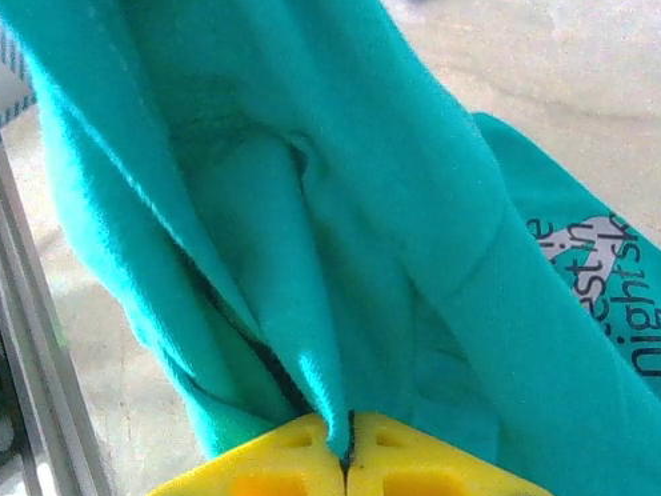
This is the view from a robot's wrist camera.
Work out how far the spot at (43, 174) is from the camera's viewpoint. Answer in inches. 19.1in
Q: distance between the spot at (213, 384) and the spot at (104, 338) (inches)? 12.2in
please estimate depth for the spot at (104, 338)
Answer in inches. 14.4in
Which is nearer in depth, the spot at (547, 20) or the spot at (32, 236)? the spot at (547, 20)
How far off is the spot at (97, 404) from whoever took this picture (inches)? 13.4in
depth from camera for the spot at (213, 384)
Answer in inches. 3.6in
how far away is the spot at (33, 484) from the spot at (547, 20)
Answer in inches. 18.4in
